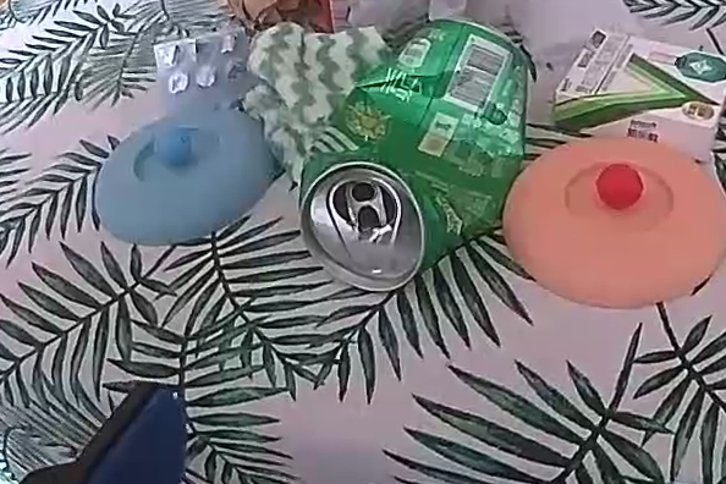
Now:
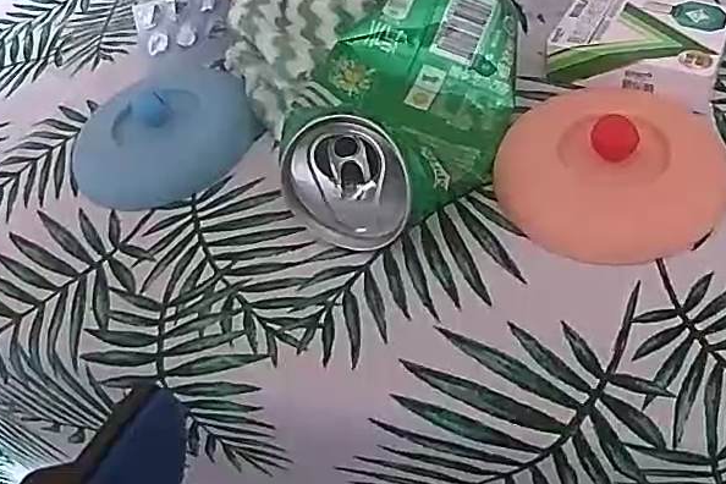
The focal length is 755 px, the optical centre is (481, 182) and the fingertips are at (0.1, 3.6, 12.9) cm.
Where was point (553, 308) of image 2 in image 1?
[558, 348]
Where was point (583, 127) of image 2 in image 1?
[589, 175]
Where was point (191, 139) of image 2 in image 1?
[211, 178]
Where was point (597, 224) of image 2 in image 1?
[601, 268]
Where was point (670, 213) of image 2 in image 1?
[671, 259]
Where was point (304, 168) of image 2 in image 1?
[323, 210]
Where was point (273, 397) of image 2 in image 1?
[290, 429]
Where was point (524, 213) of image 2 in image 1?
[532, 257]
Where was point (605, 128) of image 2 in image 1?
[610, 177]
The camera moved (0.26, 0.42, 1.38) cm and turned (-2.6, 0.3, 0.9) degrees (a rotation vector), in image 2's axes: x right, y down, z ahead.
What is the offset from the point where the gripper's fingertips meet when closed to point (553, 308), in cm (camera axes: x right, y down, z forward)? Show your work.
In image 1: (558, 348)
Lens distortion: small
Without the rotation = (558, 348) rotated by (2.6, -0.3, -0.9) degrees = (556, 311)
Shift in x = 556 - 553 = 3 px, too small to triangulate
Depth ≈ 25.8 cm
Right of the camera = (x - centre x) × depth / focal length = (553 - 481) × 25.8 / 755 = 2.5 cm
Down from the camera = (y - centre y) × depth / focal length = (308 - 182) × 25.8 / 755 = 4.3 cm
From the fingertips = (right, down, depth) - fingertips = (2.5, 4.3, 25.8) - (0.1, 3.6, 12.9) = (2.4, 0.7, 12.9) cm
Between the fingers? no
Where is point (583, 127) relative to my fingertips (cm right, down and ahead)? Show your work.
In image 1: (589, 175)
Lens distortion: small
Without the rotation = (589, 175) rotated by (2.6, -0.3, -0.9) degrees = (585, 139)
Shift in y = 139 - 127 = 12 px
Pixels from centre = 139 - 182 = -43 px
Depth = (focal length × move down - pixels from centre × move ahead) / shift = (755 × 0.42 - (-43) × 1.38) / 12 = (317.1 - (-59.34)) / 12 = 376.44 / 12 = 31.4 cm
Right of the camera = (x - centre x) × depth / focal length = (583 - 481) × 31.4 / 755 = 4.2 cm
Down from the camera = (y - centre y) × depth / focal length = (127 - 182) × 31.4 / 755 = -2.3 cm
From the fingertips = (right, down, depth) - fingertips = (4.2, -2.3, 31.4) - (0.1, 3.6, 12.9) = (4.1, -5.9, 18.5) cm
Between the fingers? no
